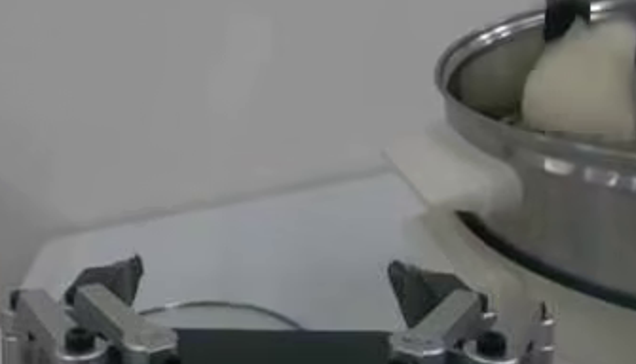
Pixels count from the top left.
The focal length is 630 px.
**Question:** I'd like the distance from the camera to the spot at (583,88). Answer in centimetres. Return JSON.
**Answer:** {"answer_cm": 34}

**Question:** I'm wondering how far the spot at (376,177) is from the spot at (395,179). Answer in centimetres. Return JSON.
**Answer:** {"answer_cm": 2}

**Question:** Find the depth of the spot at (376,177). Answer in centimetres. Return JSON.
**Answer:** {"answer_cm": 74}

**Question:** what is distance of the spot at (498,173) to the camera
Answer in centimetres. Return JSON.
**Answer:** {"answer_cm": 32}

